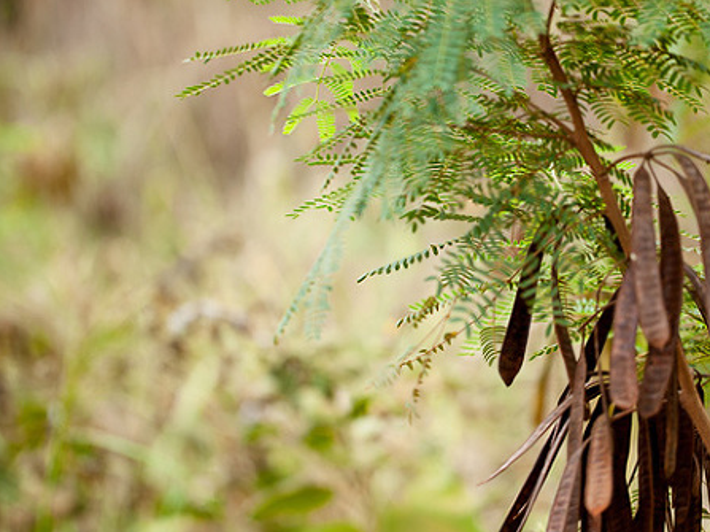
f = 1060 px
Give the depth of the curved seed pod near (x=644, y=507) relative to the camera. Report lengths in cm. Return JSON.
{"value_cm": 65.9}
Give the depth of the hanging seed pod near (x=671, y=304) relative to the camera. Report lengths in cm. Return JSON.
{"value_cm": 59.8}
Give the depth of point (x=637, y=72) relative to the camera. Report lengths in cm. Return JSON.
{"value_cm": 68.6}
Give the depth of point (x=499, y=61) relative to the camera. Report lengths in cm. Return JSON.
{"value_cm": 62.3}
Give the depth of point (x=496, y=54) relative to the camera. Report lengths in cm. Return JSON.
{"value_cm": 62.3}
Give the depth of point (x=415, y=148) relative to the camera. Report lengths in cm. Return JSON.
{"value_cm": 61.4}
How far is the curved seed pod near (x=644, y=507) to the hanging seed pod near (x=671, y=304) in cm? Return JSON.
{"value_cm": 14.4}
